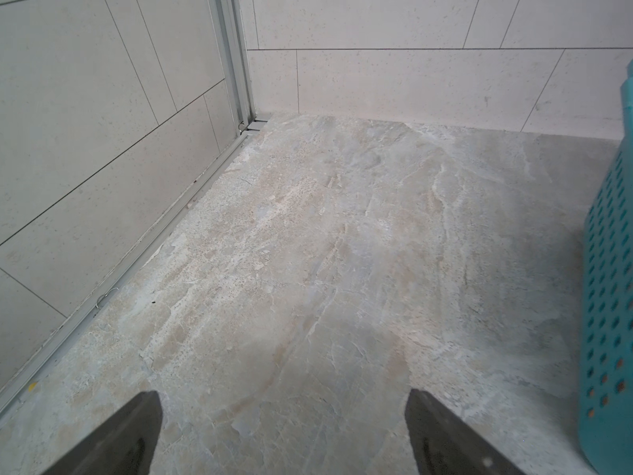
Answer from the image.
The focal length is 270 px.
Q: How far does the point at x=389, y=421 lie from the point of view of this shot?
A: 15.0 centimeters
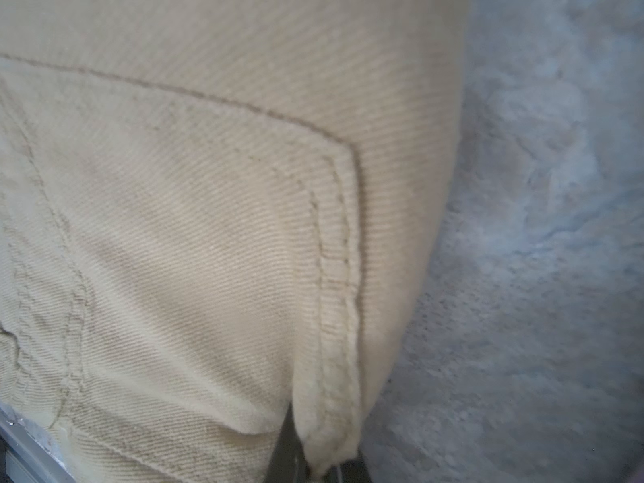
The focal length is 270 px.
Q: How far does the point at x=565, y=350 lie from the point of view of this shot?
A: 7.0 centimeters
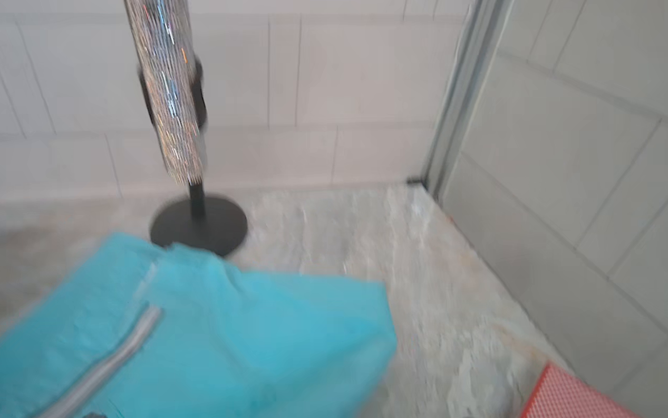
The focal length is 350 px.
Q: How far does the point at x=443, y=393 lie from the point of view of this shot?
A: 28.4 centimeters
